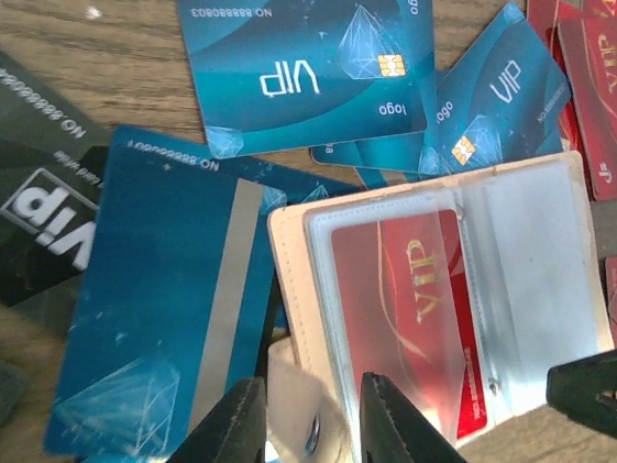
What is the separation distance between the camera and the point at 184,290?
12.8 centimetres

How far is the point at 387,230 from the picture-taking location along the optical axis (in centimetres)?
15.1

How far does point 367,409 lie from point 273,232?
6.8 centimetres

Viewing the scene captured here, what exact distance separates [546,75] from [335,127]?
117 millimetres

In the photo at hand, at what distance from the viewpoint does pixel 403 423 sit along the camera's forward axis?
0.219 ft

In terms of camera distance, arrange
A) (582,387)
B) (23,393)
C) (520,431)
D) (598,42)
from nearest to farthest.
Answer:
(23,393) < (582,387) < (520,431) < (598,42)

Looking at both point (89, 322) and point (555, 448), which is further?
point (555, 448)

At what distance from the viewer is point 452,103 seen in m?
0.178

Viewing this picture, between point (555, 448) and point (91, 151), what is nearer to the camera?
point (91, 151)

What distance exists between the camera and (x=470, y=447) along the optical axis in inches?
6.66

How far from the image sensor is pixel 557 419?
190 millimetres

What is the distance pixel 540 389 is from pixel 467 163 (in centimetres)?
10.1

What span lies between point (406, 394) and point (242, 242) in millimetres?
78

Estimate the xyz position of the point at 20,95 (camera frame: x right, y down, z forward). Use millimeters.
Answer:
(-78, -37, 117)

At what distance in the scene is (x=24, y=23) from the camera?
0.120 meters

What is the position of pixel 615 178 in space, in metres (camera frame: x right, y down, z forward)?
(0.156, -0.027, 0.216)

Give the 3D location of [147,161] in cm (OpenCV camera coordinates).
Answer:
(-4.7, -2.1, 12.7)

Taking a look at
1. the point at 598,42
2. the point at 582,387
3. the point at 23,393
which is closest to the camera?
the point at 23,393

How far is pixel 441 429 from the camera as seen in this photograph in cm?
15.3

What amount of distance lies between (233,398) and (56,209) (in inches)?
3.03

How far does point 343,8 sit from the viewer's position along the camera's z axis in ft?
0.528

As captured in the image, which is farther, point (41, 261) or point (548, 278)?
point (548, 278)

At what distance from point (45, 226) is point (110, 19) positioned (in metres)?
0.064
